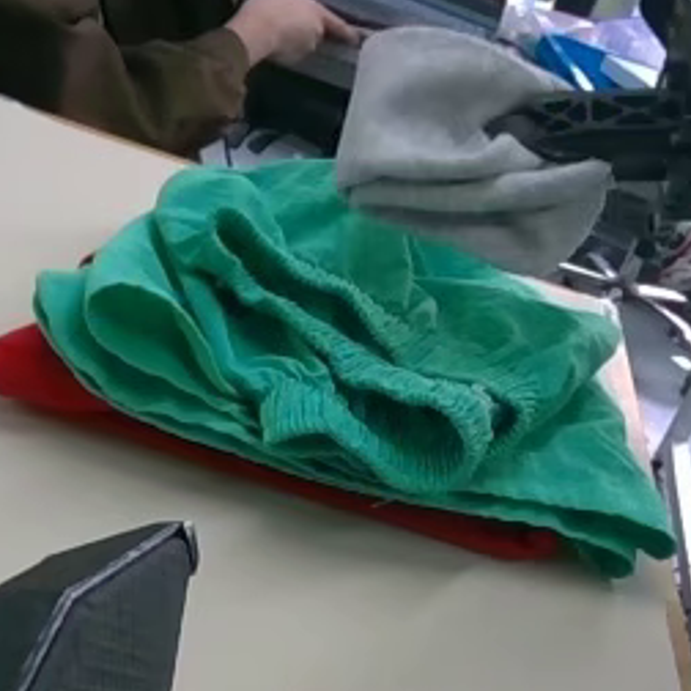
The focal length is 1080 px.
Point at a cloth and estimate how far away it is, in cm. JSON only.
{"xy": [420, 163], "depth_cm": 42.0}
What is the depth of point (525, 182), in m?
0.421
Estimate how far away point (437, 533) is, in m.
0.385
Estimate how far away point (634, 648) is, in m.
0.379
